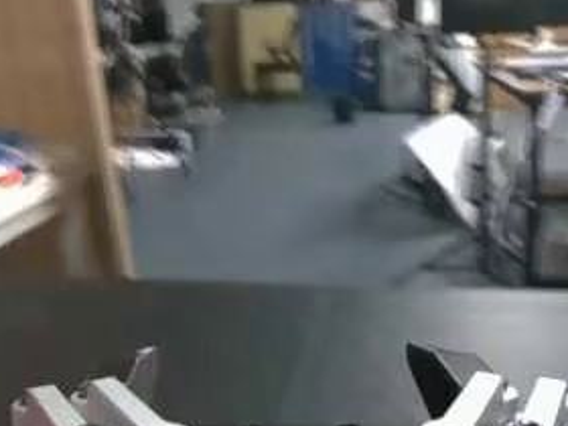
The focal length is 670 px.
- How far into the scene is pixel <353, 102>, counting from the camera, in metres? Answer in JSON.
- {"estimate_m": 6.264}
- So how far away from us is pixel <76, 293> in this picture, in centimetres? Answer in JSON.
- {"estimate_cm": 66.5}
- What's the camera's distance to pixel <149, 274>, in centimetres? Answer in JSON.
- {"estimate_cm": 288.3}
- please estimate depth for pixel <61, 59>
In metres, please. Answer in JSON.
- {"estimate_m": 1.506}
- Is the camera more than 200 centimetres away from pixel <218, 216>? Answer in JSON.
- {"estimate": true}
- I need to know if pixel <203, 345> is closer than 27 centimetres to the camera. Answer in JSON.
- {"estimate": false}
